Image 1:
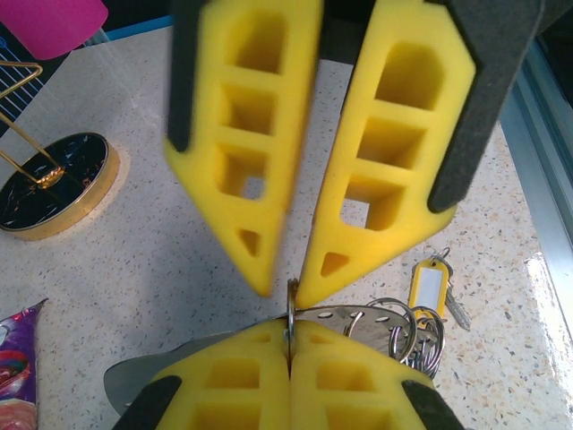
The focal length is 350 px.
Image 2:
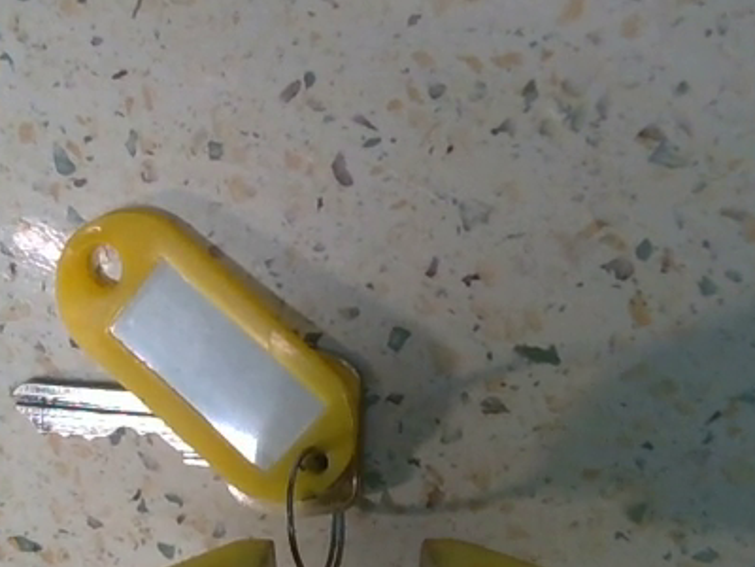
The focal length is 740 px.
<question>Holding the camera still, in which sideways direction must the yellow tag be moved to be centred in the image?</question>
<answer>Right.</answer>
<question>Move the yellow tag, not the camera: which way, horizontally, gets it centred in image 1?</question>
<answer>Left.</answer>
